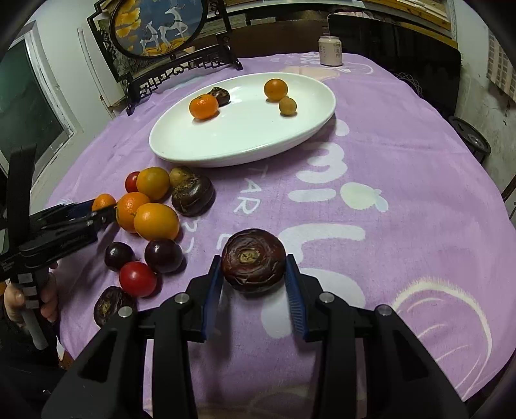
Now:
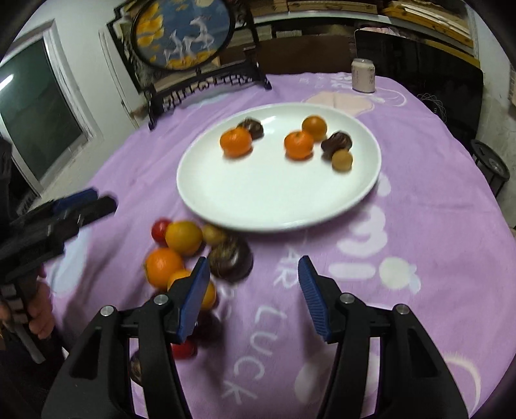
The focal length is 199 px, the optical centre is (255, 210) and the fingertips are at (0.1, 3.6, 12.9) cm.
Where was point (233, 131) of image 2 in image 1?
[201, 97]
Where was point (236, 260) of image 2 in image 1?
[197, 190]
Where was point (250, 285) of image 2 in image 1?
[212, 215]
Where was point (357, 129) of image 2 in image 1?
[316, 86]
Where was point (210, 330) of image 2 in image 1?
[173, 262]
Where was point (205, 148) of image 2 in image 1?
[176, 115]
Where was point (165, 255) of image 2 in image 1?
[134, 195]
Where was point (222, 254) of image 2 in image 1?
[184, 186]
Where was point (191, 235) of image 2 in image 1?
[159, 179]
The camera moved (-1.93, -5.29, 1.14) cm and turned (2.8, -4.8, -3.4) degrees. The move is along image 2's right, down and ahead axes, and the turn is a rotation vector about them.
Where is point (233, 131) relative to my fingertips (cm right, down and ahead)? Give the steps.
Same point in image 1: (201, 97)
Lens distortion: too large to triangulate
Depth by eye: about 25.9 cm
Right of the camera: about -3.0 cm
Down from the camera: about -10.9 cm
From the fingertips = (right, down, depth) - fingertips = (-3.0, -10.9, 25.9) - (0.1, 3.6, 12.9) = (-3.1, -14.5, 13.0) cm
Between the fingers? no
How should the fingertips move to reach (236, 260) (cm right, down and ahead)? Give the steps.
Same point in image 1: (197, 190)
Lens distortion: small
With the camera's turn undone = (197, 190) rotated by (-2.8, 4.8, 3.4) degrees = (216, 197)
Parallax in y = 197 - 260 = -63 px
Pixels from centre = 197 - 210 = -13 px
Depth = (focal length * move down - pixels from centre * move ahead) / parallax = (199 * (-5.29) - (-13) * 1.14) / (-63) = (-1052.71 - (-14.82)) / (-63) = -1037.89 / (-63) = 16.5 cm
Right of the camera = (x - centre x) * depth / focal length = (236 - 255) * 16.5 / 199 = -1.6 cm
Down from the camera = (y - centre y) * depth / focal length = (260 - 210) * 16.5 / 199 = 4.1 cm
From the fingertips = (right, down, depth) - fingertips = (-1.6, 4.1, 16.5) - (0.1, 3.6, 12.9) = (-1.7, 0.5, 3.6) cm
Between the fingers? no
